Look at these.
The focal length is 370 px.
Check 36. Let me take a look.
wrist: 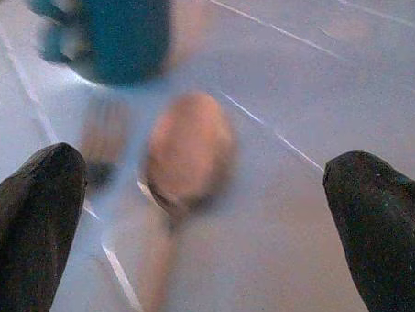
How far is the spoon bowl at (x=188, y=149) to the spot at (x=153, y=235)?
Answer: ~5 cm.
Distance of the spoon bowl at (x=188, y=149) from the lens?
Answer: ~18 cm.
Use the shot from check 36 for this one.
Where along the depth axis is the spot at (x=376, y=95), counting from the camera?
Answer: ~24 cm.
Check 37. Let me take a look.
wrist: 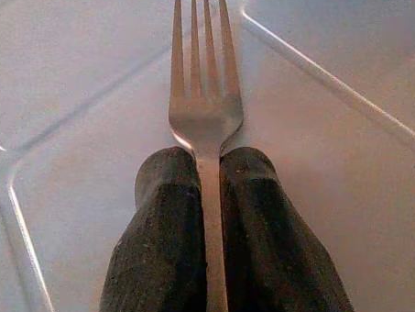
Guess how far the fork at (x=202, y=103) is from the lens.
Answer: ~12 cm.
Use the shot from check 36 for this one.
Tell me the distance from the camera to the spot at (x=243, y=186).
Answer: ~16 cm.
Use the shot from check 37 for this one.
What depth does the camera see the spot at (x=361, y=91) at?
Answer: ~12 cm.
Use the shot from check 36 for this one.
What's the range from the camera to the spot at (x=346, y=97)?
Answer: ~23 cm.
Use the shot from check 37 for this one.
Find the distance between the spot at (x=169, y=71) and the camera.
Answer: ~13 cm.
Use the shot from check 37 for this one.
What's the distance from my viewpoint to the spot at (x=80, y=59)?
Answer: ~15 cm.
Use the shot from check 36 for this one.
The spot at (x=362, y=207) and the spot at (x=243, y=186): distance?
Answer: ~8 cm.
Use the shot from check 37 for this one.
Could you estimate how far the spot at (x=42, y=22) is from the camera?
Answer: ~17 cm.
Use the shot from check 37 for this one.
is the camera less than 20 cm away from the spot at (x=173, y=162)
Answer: Yes.
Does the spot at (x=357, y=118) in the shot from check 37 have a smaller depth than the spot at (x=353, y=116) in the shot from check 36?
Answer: Yes.
